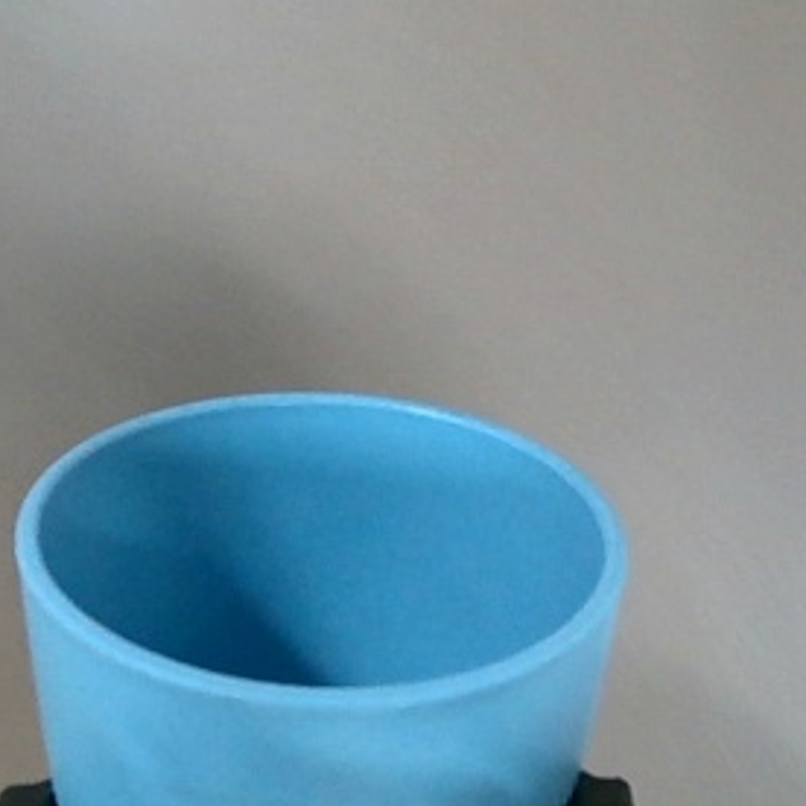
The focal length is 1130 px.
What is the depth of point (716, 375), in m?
0.313
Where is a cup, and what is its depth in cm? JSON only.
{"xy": [322, 614], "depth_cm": 19.1}
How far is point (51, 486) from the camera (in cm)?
15.2
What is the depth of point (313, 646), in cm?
19.3
